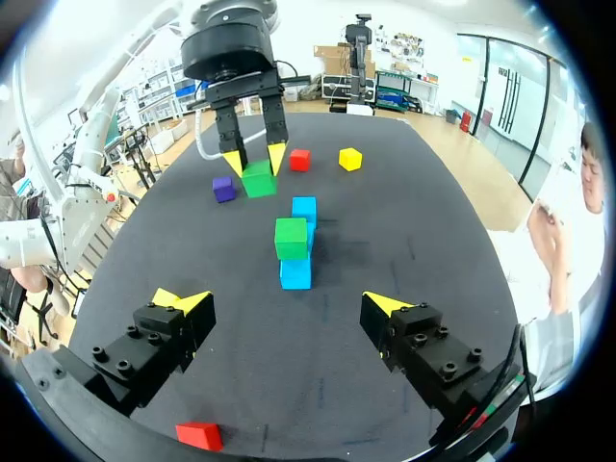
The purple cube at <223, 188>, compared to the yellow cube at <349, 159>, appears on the left side in the image.
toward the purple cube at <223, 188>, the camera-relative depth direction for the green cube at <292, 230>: farther
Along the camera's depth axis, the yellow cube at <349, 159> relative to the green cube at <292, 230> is farther.
